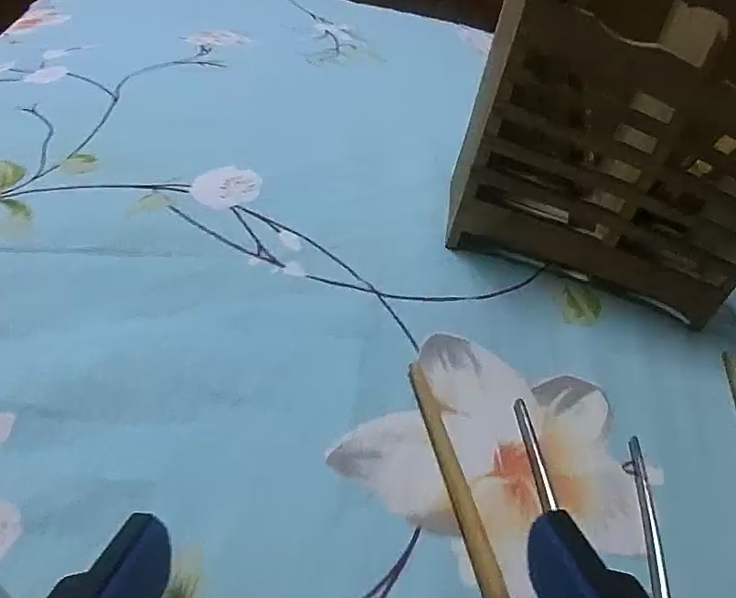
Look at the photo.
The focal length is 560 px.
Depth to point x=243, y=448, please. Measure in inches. approx. 6.2 in
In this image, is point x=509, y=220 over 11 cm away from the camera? yes
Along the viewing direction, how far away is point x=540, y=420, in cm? approx. 18.9 cm
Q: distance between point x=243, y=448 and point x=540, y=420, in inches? approx. 4.0 in
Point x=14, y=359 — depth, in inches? approx. 6.2 in
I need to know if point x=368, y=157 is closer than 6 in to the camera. no
